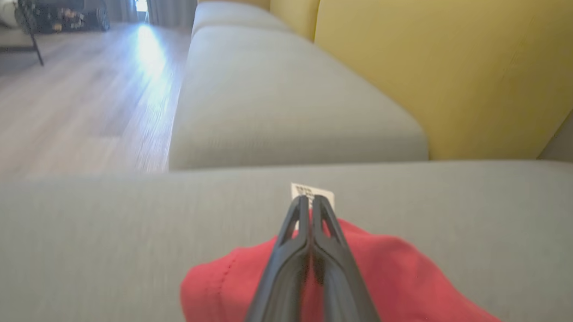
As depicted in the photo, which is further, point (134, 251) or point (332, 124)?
point (332, 124)

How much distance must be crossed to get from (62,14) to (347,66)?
2.692 m

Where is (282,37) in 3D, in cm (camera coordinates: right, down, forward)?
(-1.4, -56.8, 126.6)

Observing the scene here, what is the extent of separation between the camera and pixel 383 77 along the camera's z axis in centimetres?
83.8

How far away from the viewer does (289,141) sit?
511 mm

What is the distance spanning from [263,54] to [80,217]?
77.2 centimetres

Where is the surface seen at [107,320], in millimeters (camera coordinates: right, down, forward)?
(-120, 107, 175)

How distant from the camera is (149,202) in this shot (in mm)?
280

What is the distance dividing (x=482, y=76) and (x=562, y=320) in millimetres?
492

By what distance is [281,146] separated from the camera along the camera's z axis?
19.91 inches

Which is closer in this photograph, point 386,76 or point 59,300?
point 59,300

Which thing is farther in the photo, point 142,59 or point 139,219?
point 142,59

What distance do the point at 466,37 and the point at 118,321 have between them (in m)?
0.735

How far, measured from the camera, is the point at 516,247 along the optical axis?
0.807ft

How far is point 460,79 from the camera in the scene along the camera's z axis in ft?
1.862

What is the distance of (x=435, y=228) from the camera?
263 mm

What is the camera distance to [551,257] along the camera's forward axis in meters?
0.237
